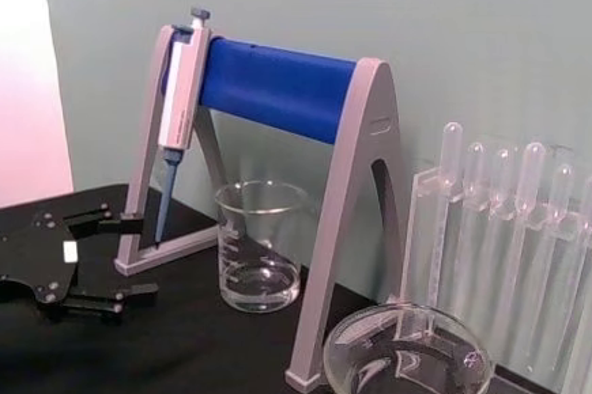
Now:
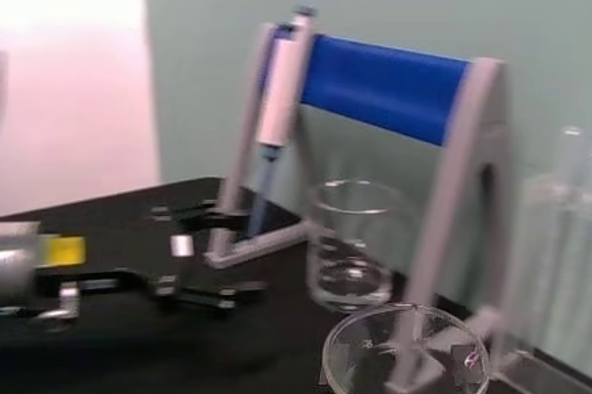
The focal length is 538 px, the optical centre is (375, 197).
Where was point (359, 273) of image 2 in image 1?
[270, 273]
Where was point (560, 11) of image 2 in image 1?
[442, 16]
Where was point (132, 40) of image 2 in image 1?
[33, 43]
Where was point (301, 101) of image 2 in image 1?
[200, 103]
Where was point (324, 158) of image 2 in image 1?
[235, 162]
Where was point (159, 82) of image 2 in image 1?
[64, 87]
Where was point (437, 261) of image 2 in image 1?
[333, 255]
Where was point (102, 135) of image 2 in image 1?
[2, 143]
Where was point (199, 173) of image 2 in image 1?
[106, 180]
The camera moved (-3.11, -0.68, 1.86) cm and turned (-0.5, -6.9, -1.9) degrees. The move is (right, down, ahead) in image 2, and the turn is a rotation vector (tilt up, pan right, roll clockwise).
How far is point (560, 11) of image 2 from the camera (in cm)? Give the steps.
Same point in image 1: (442, 16)
Lens distortion: small
Without the rotation = (442, 16) rotated by (0.5, 6.9, 1.9) degrees = (516, 10)
Disparity in x = 516 - 560 = -44 px
Pixels from centre = 516 - 375 = 141 px
Depth = (focal length × move right - pixels from centre × move ahead) / disparity = (538 × (-3.11) - 141 × 1.86) / (-44) = (-1673.18 - 262.26) / (-44) = -1935.44 / (-44) = 44.0 cm
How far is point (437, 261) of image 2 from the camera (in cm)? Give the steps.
Same point in image 1: (333, 255)
Lens distortion: small
Without the rotation = (333, 255) rotated by (0.5, 6.9, 1.9) degrees = (396, 250)
Disparity in x = 396 - 437 = -41 px
Pixels from centre = 396 - 375 = 21 px
Depth = (focal length × move right - pixels from centre × move ahead) / disparity = (538 × (-3.11) - 21 × 1.86) / (-41) = (-1673.18 - 39.06) / (-41) = -1712.24 / (-41) = 41.8 cm
